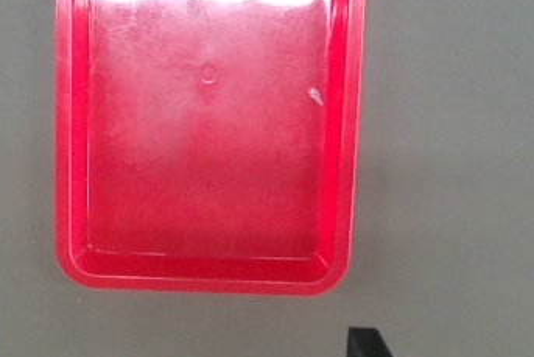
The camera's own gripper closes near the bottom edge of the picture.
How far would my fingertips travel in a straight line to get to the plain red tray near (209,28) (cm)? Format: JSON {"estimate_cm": 41.0}
